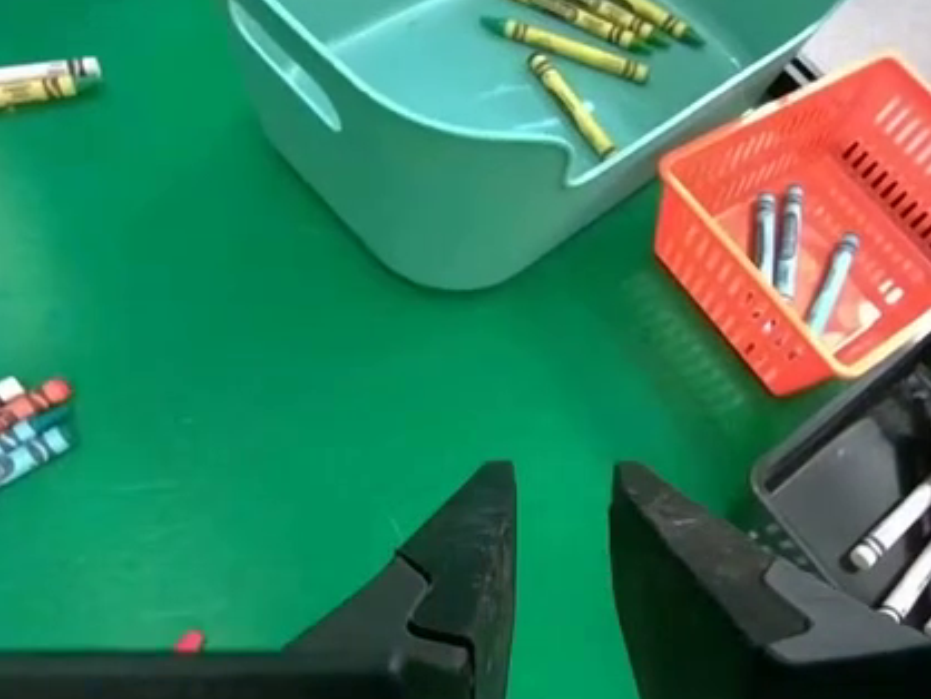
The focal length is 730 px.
[request] If a banner gradually covered the image from the bottom up, which of the yellow-green crayon @ column 515, row 30 or the red crayon @ column 38, row 399 would be hidden first?
[reply] the red crayon
[request] From the camera's angle, does the yellow-green crayon @ column 515, row 30 head right if it's pushed at the red crayon @ column 38, row 399?
[reply] no
[request] A vertical line sweeps across the photo from right to left. Which does it reach last, the yellow-green crayon @ column 515, row 30 or the red crayon @ column 38, row 399?
[reply] the red crayon
